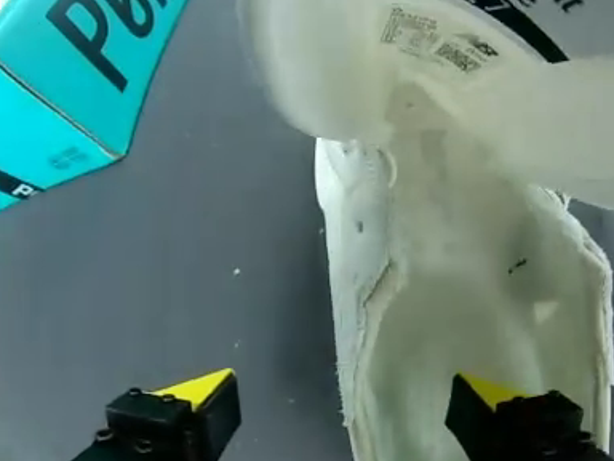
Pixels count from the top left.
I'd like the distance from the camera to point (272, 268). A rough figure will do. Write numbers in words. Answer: eighteen centimetres
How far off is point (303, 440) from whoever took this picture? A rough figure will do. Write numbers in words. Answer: fifteen centimetres
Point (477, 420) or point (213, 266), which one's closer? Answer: point (477, 420)
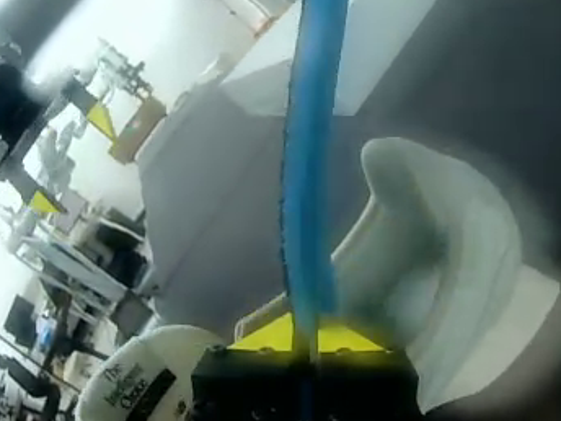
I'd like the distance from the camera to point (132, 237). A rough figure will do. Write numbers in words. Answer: four hundred twenty-three centimetres
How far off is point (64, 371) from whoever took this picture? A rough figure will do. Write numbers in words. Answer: two hundred twenty-seven centimetres
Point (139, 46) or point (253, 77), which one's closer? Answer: point (253, 77)
